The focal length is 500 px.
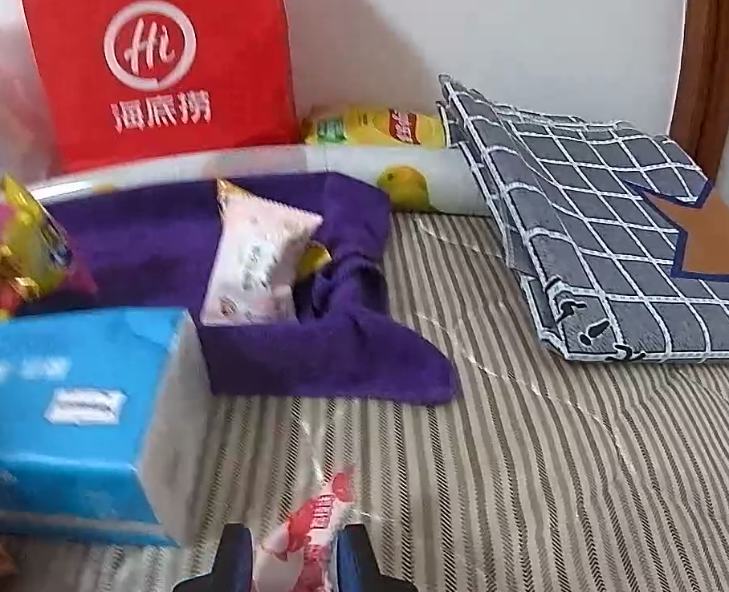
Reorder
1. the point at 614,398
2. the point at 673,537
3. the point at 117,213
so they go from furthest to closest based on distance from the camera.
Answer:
the point at 117,213
the point at 614,398
the point at 673,537

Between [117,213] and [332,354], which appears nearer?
[332,354]

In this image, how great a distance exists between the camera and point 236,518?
0.172 meters

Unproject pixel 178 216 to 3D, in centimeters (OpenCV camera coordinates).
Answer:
(-14.5, -6.9, 37.6)

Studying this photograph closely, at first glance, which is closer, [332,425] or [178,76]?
[332,425]

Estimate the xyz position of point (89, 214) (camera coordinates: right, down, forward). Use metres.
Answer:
(-0.226, -0.080, 0.370)

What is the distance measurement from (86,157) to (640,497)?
20.00 inches

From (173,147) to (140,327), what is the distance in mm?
294

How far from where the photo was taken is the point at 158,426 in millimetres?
147

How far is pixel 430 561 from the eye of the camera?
0.531 ft

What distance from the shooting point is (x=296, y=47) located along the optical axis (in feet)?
1.556

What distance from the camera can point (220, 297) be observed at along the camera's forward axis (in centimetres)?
25.6

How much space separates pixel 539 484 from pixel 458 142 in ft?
1.140

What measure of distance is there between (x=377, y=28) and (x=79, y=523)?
505 millimetres

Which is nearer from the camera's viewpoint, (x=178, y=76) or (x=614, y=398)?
(x=614, y=398)

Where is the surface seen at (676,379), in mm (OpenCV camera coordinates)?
(198, 39, 263)

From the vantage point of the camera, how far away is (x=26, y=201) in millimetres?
228

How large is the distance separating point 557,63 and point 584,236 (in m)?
0.290

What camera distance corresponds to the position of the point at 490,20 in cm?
46.2

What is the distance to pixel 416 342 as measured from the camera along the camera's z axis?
23.3 cm

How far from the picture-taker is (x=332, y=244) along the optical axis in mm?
282

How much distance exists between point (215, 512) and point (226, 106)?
34.3cm

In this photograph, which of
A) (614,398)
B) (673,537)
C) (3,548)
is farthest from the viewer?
(614,398)
